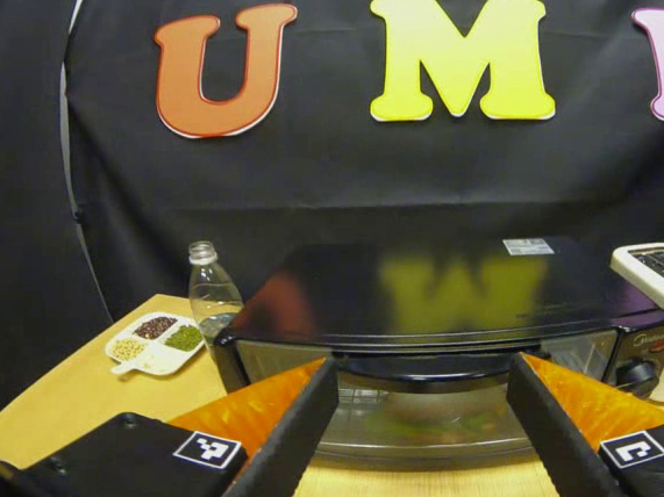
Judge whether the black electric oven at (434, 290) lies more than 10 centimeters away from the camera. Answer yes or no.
Yes

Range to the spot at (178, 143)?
68.5 centimeters

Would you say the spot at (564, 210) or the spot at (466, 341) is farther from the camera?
The spot at (564, 210)

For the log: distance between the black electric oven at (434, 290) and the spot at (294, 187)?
44.0 centimeters

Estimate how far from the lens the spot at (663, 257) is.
32.1 centimeters

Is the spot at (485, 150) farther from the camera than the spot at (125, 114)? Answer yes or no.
No

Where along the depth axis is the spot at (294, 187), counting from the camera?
66.9 centimeters

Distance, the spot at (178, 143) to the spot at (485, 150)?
59.3 centimeters

